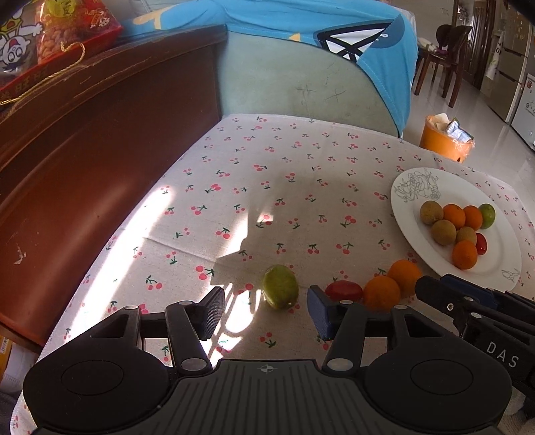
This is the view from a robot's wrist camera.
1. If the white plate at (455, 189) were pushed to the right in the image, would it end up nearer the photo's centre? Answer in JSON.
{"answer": "no"}
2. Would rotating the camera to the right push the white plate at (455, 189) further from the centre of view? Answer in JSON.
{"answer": "no"}
